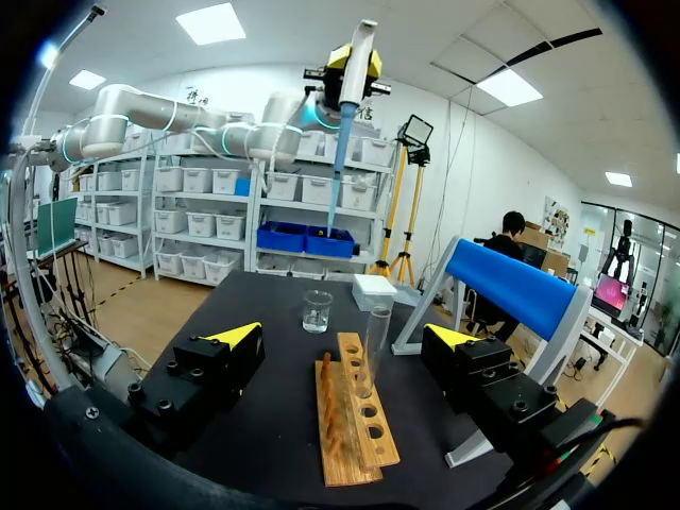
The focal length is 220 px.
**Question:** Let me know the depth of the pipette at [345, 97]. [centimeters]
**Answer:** The depth is 19.8 cm.

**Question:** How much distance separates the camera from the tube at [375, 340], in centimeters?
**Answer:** Close to 20.8 cm.

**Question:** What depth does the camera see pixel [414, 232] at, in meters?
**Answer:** Looks like 2.565 m.

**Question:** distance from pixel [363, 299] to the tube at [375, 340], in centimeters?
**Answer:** 40.9 cm or so.

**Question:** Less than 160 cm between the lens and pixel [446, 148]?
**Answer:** no

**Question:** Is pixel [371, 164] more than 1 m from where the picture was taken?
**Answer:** yes

